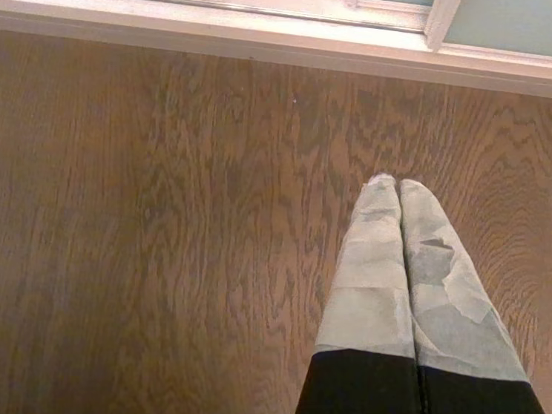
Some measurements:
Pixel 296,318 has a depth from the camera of 61.0 centimeters.
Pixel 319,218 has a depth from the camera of 61.9 centimeters.
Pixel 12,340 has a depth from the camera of 64.9 centimeters.
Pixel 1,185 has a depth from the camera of 67.2 centimeters.
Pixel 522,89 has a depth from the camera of 59.1 centimeters.
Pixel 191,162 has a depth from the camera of 64.5 centimeters.
